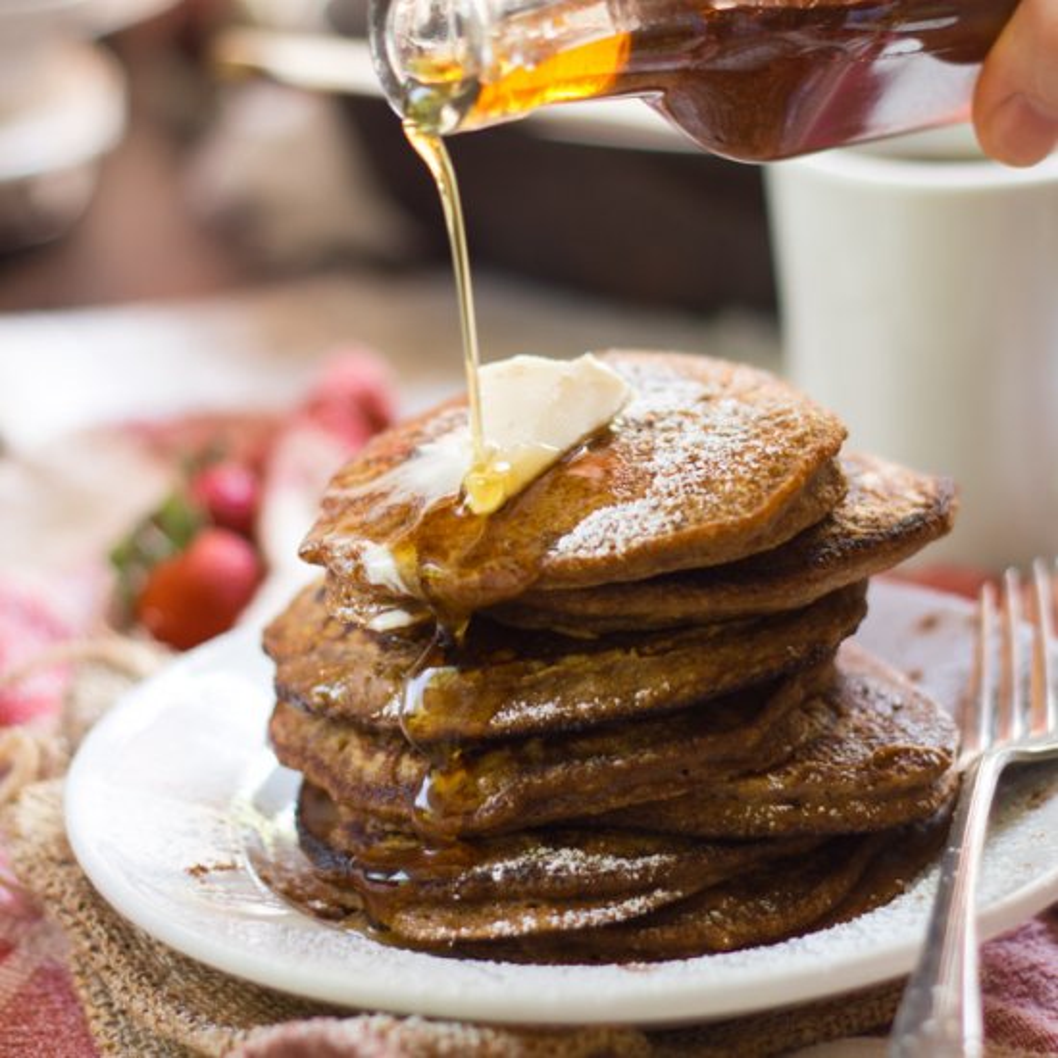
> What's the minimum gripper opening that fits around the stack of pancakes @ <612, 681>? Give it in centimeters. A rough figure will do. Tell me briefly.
The estimated width of the stack of pancakes @ <612, 681> is 12 cm.
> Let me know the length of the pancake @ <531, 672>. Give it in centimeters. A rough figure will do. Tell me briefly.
The longest side of the pancake @ <531, 672> is approximately 10 cm.
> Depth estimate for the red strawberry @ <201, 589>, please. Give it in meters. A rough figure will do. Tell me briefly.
The distance between the lens and the red strawberry @ <201, 589> is 0.64 m.
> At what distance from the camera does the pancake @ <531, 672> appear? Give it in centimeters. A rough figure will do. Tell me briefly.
Seen from the camera, the pancake @ <531, 672> lies at a depth of 43 cm.
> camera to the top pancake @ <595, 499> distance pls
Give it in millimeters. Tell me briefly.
The camera sees the top pancake @ <595, 499> at a depth of 436 mm.
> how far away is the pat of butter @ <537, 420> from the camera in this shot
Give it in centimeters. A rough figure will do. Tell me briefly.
The camera sees the pat of butter @ <537, 420> at a depth of 45 cm.
